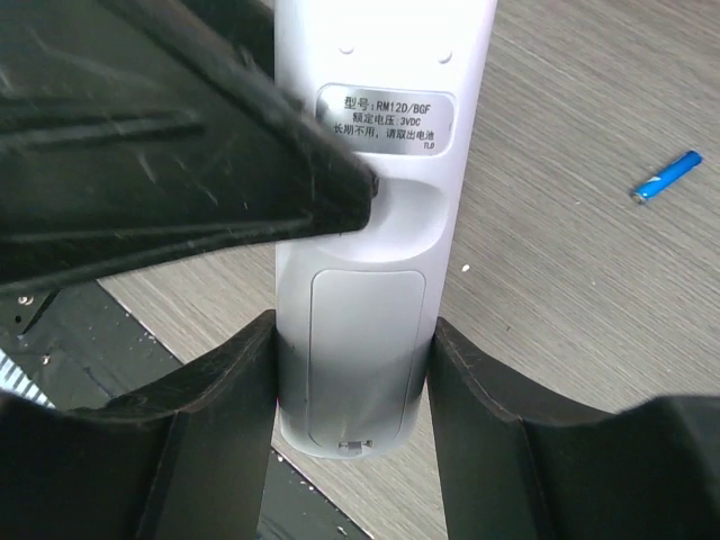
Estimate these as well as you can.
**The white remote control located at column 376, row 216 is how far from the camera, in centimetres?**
Approx. 9.5 centimetres

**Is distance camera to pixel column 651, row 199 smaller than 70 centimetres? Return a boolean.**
True

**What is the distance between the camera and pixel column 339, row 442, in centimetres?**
Approx. 12.6 centimetres

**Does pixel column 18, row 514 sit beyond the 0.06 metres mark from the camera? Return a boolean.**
False

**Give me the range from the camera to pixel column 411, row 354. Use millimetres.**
Approx. 117 millimetres

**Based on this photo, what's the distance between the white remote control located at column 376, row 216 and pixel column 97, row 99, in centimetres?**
Approx. 5.4 centimetres

